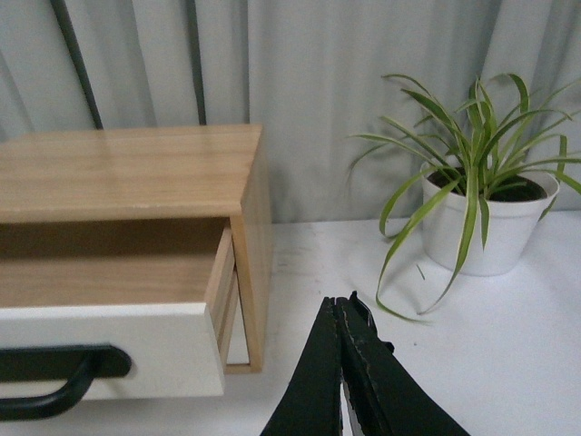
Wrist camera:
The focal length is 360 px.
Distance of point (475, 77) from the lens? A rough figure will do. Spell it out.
fifty-six centimetres

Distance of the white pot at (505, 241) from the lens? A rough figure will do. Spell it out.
fifty centimetres

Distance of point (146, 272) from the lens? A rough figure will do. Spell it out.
thirty-six centimetres

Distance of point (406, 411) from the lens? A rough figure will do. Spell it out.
six centimetres

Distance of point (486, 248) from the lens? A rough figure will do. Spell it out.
fifty-one centimetres

